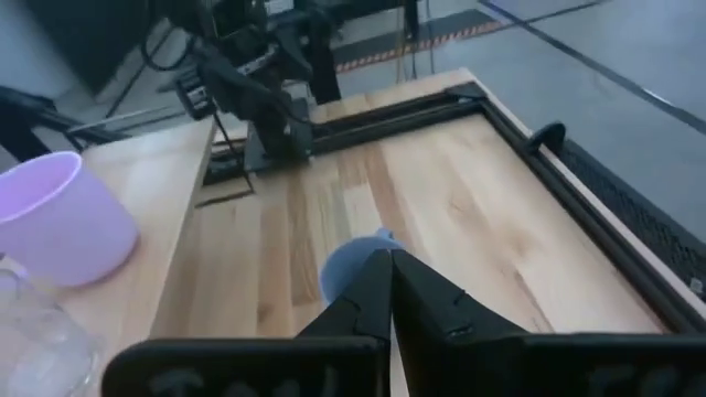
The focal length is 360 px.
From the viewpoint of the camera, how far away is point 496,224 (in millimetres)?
453

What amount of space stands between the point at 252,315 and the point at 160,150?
0.243 meters

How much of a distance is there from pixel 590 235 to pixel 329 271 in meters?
0.311

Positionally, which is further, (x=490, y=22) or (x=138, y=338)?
(x=490, y=22)

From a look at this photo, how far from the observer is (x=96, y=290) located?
303mm

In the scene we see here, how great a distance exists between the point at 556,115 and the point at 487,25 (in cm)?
141.9

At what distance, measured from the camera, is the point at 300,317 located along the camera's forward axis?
0.415m

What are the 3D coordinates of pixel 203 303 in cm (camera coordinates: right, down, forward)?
(-19.2, 13.3, 45.5)

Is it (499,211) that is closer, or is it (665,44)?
(499,211)

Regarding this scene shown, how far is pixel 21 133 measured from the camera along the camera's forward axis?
531mm

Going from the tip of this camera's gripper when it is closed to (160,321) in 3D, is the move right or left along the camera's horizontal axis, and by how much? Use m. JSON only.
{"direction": "left", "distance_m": 0.161}

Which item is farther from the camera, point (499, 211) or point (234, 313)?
point (499, 211)

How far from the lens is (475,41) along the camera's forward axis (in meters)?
2.845

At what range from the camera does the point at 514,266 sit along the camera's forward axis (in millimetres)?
407

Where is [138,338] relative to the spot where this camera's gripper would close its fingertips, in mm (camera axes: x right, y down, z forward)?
(-169, 83, 152)

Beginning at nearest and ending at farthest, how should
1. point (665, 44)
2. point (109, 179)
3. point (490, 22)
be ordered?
1. point (109, 179)
2. point (665, 44)
3. point (490, 22)

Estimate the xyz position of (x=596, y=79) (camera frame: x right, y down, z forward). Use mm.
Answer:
(1484, -734, 2162)

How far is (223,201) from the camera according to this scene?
600 mm

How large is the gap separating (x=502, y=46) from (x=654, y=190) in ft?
5.398

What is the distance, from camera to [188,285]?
48.2 cm

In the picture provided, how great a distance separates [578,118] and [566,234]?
73.49 inches

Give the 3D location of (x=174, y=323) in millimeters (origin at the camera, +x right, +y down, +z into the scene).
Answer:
(-223, 154, 443)

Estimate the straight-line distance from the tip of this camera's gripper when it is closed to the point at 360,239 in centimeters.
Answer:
24.5

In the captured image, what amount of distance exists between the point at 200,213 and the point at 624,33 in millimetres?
3108

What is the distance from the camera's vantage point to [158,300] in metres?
0.283

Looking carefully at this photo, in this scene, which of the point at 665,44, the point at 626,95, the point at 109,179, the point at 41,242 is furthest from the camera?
the point at 665,44

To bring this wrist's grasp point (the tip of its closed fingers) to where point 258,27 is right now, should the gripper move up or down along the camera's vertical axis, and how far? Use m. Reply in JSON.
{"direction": "up", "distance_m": 0.225}
